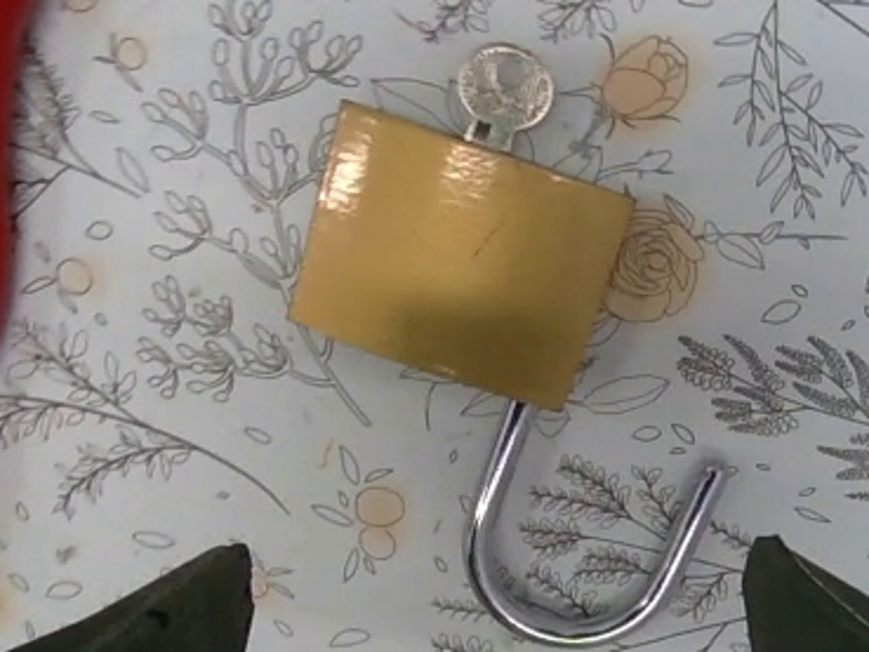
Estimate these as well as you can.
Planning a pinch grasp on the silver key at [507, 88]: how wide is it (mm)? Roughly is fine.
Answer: 20
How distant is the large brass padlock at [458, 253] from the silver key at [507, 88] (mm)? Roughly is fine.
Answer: 37
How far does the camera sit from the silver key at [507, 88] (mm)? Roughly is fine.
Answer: 198
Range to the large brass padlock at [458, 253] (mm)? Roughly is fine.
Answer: 198
